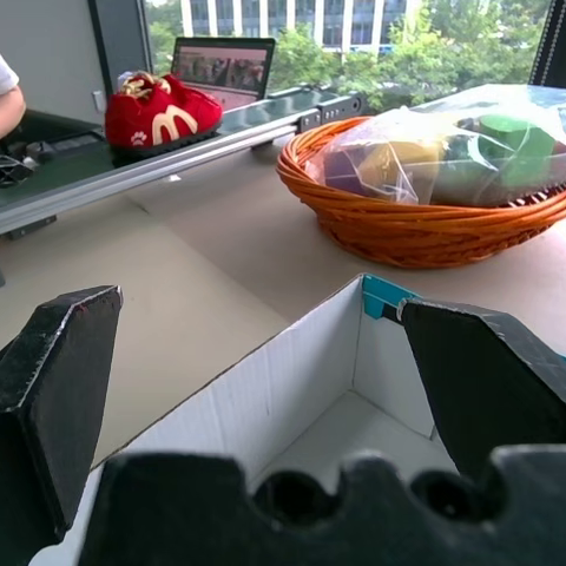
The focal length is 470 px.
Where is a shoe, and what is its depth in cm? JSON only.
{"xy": [156, 117], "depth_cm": 52.9}
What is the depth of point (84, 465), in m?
0.076
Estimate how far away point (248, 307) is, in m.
0.365
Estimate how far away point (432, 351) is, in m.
0.091
